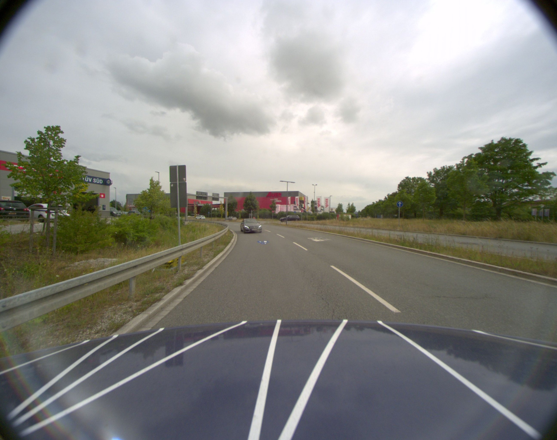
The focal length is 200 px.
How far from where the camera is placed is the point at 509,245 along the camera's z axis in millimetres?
9634

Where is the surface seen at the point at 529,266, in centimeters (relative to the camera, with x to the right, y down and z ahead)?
(634, 111, 496)

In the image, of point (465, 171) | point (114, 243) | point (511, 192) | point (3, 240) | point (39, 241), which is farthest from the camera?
point (511, 192)

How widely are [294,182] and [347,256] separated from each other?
23.9 meters

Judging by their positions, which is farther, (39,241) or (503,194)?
(503,194)

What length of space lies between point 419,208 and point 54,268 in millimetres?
69649

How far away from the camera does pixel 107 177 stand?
30667 mm

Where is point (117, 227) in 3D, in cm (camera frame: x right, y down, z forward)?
(-1133, 36, 1367)

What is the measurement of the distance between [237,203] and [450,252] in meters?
75.4

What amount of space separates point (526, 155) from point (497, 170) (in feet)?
9.15

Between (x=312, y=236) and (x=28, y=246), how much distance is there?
49.7 ft

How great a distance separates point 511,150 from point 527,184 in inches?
179

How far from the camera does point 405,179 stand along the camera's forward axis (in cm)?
5660

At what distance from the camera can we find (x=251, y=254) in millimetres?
9049

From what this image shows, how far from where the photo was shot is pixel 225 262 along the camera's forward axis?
7.60m

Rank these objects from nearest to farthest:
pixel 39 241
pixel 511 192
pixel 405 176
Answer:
1. pixel 39 241
2. pixel 511 192
3. pixel 405 176

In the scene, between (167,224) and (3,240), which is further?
(167,224)

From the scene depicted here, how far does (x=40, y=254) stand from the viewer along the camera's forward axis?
25.7ft

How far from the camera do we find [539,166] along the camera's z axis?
78.8 feet

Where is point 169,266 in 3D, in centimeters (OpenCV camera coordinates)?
(-277, 111, 494)

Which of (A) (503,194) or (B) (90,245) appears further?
(A) (503,194)

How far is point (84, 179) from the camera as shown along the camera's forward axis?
909 centimetres

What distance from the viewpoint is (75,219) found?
867 cm
